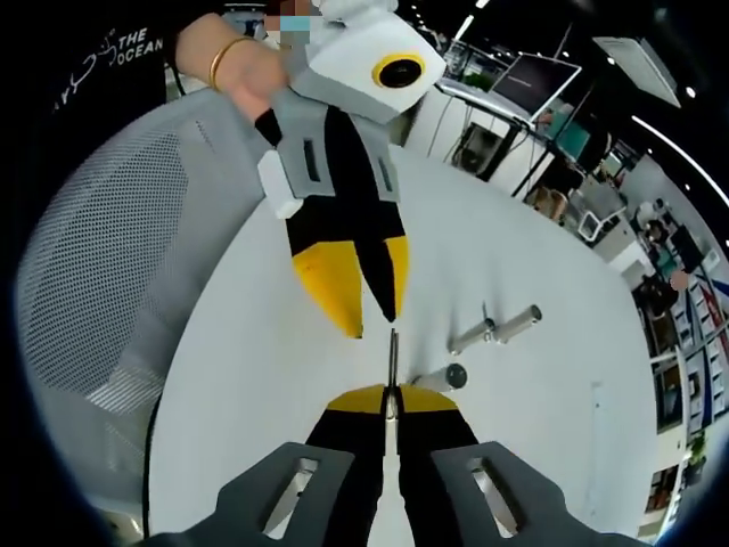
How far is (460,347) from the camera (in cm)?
22.0

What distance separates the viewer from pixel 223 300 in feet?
0.639

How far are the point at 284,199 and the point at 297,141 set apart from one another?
0.099 feet

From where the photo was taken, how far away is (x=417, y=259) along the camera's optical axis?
0.292 metres

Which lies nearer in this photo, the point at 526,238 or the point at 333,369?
the point at 333,369

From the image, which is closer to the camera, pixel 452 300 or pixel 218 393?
pixel 218 393

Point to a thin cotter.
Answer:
(392, 356)

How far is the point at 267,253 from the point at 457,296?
8.69 inches

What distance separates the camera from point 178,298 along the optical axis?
0.213m

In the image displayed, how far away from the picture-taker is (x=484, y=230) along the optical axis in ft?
1.226

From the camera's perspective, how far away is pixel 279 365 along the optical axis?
0.182 m

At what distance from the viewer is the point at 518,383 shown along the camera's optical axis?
23.3cm

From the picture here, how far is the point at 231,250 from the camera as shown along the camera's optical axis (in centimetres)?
22.6

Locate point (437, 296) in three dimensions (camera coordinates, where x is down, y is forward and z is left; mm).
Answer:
(22, 269, -66)

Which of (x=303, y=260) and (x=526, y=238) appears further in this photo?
(x=526, y=238)

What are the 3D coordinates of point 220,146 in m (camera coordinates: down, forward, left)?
(-0.156, 0.210, 0.189)

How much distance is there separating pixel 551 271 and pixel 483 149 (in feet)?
7.030

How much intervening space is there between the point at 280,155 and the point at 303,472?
0.116m
